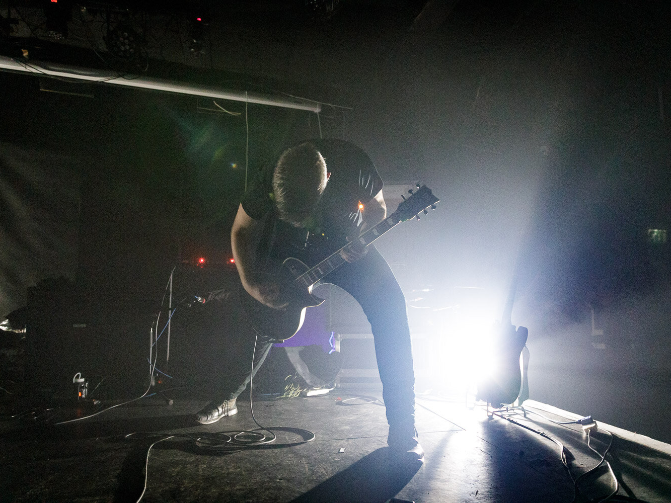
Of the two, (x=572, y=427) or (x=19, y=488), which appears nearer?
(x=19, y=488)

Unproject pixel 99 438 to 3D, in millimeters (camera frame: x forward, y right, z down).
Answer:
(2289, -1371, 1087)

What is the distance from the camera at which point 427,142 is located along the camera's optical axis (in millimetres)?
5840

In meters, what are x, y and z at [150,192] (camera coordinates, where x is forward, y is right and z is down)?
(5.69, -2.68, -0.85)

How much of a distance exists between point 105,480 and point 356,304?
10.2 feet

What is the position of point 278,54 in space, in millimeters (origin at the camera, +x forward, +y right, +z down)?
(5431, -797, -2753)

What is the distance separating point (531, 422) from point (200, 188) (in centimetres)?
529

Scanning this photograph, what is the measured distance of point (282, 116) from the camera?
6.17 m

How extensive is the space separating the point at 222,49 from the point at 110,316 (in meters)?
3.76

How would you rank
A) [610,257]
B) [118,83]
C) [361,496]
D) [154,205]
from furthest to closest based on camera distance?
[610,257] → [154,205] → [118,83] → [361,496]

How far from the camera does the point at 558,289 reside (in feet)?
23.0

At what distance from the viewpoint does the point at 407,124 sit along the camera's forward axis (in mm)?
5748

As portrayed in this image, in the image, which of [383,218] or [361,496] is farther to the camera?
[383,218]

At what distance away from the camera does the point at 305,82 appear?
586 centimetres

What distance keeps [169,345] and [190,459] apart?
90.1 inches

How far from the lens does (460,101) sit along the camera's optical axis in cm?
539

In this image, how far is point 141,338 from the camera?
3.98m

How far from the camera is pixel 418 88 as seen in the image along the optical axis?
5.41m

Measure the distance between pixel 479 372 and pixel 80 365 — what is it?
367 centimetres

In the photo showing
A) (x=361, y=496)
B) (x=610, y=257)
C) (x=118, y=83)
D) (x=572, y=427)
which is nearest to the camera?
(x=361, y=496)

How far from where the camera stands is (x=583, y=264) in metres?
7.06

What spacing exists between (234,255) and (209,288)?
2.02m
